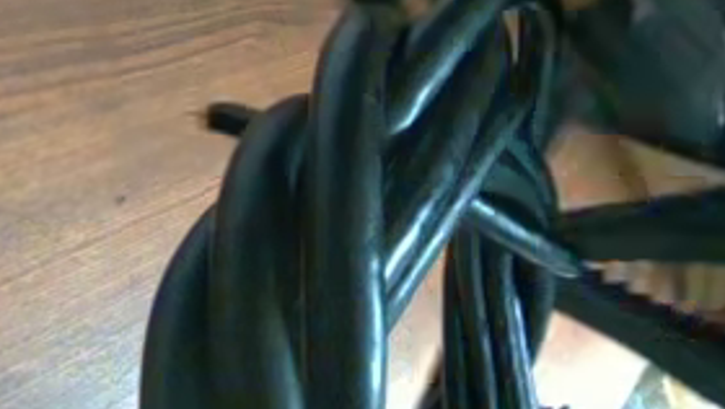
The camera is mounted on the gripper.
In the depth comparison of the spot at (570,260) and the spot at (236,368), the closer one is the spot at (236,368).
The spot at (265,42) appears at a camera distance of 20.2in.
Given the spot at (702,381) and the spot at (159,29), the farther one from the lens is the spot at (159,29).
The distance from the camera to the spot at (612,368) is 29.0in.
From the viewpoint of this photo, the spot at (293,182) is 3.3in away.
